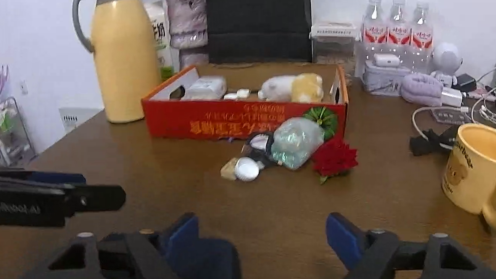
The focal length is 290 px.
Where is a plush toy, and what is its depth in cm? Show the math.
Position in the image: (307, 87)
Opposite edges: (291, 88), (322, 88)
Apparent size = 322 − 291 = 31 px
Actual size ≈ 5.7 cm
Depth = focal length × actual size ÷ apparent size = 290 × 5.7 ÷ 31 = 53.3 cm
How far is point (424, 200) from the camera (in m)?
0.297
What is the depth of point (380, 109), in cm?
52.7
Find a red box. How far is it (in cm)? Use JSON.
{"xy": [169, 117], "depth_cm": 43.9}
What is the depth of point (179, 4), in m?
0.635
